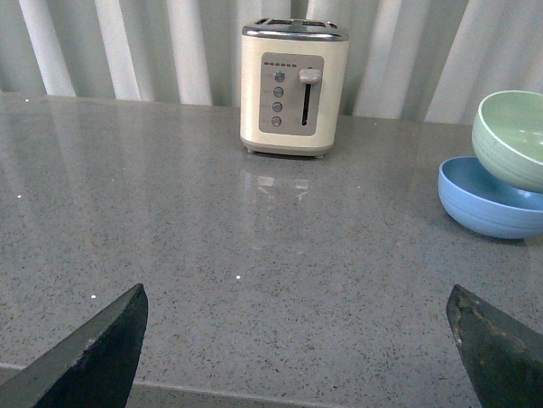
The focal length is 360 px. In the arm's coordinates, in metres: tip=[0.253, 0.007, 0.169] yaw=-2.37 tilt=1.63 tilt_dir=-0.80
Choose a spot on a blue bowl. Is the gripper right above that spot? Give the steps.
Blue bowl: pixel (486, 205)
Where the gripper would land: below the picture
Gap right in the picture ≈ 0.224 m
Gap up in the picture ≈ 0.247 m
Picture right, in the arm's axes = (cos(yaw), sin(yaw)) = (cos(-2.37), sin(-2.37)) = (-0.717, -0.697)
Picture up, in the arm's axes = (-sin(yaw), cos(yaw)) = (0.697, -0.717)
Move = gap right × picture right + gap up × picture up = 0.224 × (-0.717, -0.697) + 0.247 × (0.697, -0.717) = (0.012, -0.333) m
Goal = tip + move = (0.253, 0.007) + (0.012, -0.333) = (0.265, -0.326) m
Length of the move = √(0.012² + (-0.333)²) = 0.333 m
Lined up (within 0.02 m)? 0.333 ≥ 0.02, so no
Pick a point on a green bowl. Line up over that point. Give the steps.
Green bowl: pixel (510, 135)
Where the gripper would land: below the picture
Gap right in the picture ≈ 0.290 m
Gap up in the picture ≈ 0.340 m
Picture right, in the arm's axes = (cos(yaw), sin(yaw)) = (cos(-2.37), sin(-2.37)) = (-0.717, -0.697)
Picture up, in the arm's axes = (-sin(yaw), cos(yaw)) = (0.697, -0.717)
Move = gap right × picture right + gap up × picture up = 0.290 × (-0.717, -0.697) + 0.340 × (0.697, -0.717) = (0.029, -0.446) m
Goal = tip + move = (0.253, 0.007) + (0.029, -0.446) = (0.282, -0.439) m
Length of the move = √(0.029² + (-0.446)²) = 0.447 m
Lined up before the move (within 0.02 m)? 0.447 ≥ 0.02, so no
